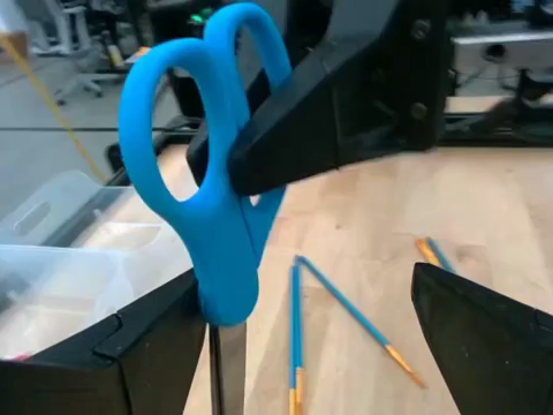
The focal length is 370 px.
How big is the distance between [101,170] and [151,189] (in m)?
2.731

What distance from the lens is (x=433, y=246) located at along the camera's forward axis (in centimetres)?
38.3

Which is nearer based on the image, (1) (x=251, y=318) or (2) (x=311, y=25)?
(2) (x=311, y=25)

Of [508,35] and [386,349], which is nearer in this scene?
[508,35]

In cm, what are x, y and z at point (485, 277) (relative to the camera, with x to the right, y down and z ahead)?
(19.4, 6.5, 34.5)

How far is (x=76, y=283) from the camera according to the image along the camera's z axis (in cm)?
35.7

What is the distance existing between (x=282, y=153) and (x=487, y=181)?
446 mm

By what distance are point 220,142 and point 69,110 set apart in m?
4.203

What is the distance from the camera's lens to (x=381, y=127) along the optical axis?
0.122m

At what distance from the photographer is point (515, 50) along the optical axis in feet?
0.368

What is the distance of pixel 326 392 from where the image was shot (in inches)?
11.12

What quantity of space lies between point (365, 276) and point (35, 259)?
1.039 ft

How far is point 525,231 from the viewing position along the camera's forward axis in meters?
0.382

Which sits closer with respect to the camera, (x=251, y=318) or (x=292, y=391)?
(x=292, y=391)

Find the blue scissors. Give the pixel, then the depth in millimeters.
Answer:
[205, 173], 90 millimeters

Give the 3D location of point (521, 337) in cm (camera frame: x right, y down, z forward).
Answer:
(4.3, 2.3, 6.5)

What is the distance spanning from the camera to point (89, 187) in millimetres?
480

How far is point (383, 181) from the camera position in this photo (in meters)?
0.490
